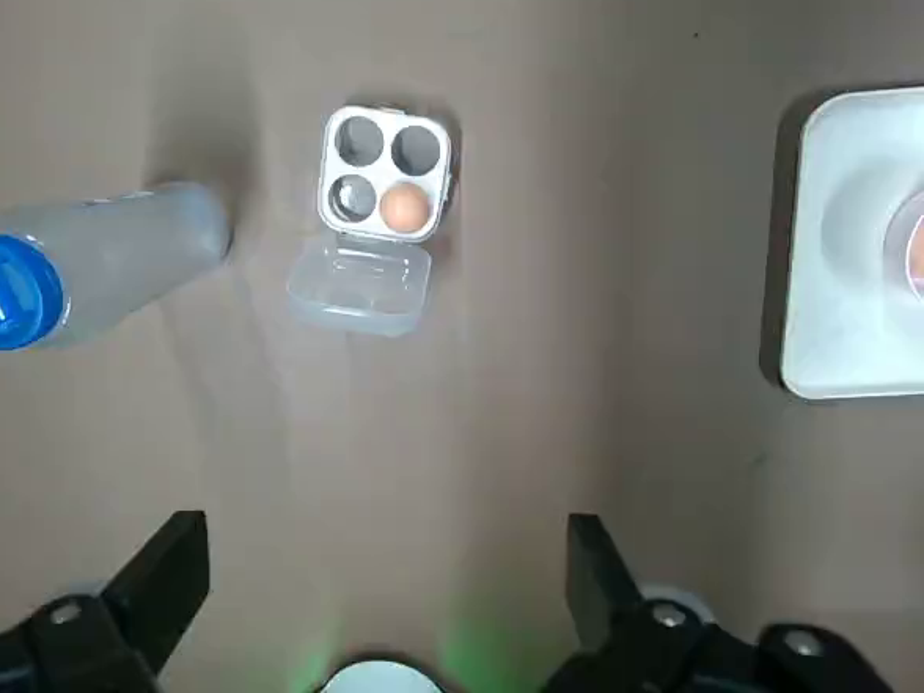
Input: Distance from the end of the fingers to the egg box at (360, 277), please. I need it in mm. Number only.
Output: 341
